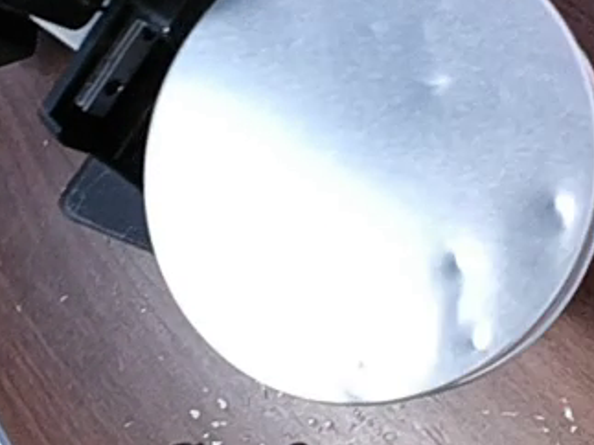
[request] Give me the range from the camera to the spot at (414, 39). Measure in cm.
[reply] Depth: 9.6 centimetres.
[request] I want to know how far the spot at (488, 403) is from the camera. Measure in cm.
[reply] About 18.3 centimetres from the camera.
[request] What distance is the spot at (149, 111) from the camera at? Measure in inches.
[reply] 6.9 inches from the camera.
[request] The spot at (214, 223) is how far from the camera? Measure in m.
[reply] It's about 0.110 metres away.
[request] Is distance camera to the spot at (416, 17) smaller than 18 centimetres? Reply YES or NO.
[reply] YES
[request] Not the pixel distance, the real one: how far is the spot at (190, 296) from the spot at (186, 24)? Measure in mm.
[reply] Approximately 78 millimetres.
